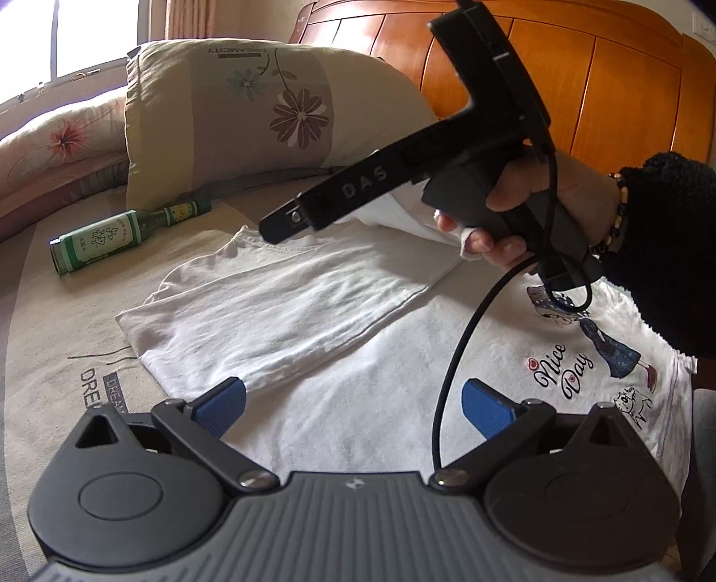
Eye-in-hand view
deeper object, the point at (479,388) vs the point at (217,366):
The point at (217,366)
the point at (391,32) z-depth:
92.8 centimetres
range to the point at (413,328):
27.9 centimetres
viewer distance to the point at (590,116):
58.5 centimetres
